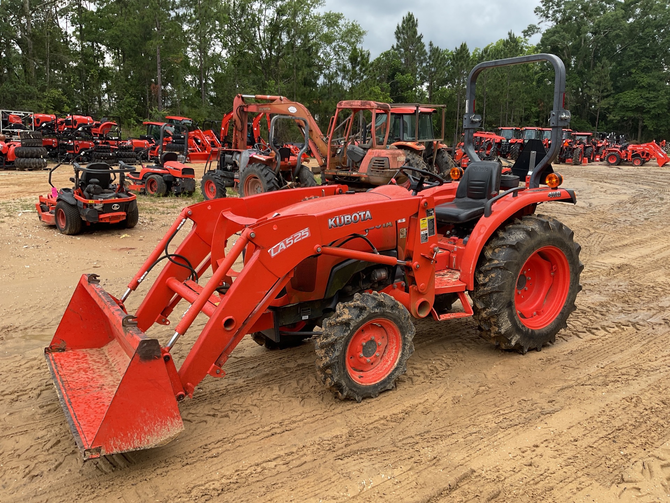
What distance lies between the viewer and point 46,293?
564cm

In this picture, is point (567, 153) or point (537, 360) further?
point (567, 153)

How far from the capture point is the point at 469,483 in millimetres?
2723

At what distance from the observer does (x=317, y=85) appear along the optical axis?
107ft

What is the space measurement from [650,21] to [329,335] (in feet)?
174

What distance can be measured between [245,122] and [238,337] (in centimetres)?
1008

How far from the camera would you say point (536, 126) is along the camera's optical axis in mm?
44219

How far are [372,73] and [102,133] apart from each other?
19.1 m

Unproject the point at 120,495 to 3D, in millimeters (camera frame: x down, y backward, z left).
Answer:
(1237, -2600, 1090)

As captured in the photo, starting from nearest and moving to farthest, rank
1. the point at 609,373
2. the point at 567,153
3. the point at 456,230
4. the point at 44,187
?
the point at 609,373
the point at 456,230
the point at 44,187
the point at 567,153

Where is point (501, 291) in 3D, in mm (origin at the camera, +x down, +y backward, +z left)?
(308, -3951, -1283)

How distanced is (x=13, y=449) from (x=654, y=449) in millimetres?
3719

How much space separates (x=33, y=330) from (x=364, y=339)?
318 cm

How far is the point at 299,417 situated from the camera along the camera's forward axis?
10.9 ft

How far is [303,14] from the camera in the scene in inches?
1257

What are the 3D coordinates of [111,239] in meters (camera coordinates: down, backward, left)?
(-0.19, -8.17, 3.56)

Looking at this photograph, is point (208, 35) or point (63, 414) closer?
point (63, 414)

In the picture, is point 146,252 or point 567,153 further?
point 567,153

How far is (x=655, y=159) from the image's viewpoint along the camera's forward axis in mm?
27672

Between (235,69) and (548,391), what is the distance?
31.9 metres

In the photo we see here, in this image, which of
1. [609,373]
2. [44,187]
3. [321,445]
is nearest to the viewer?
[321,445]

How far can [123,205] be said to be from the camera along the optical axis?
8453 millimetres

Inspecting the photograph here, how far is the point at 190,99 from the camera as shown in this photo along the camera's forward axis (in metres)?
33.2
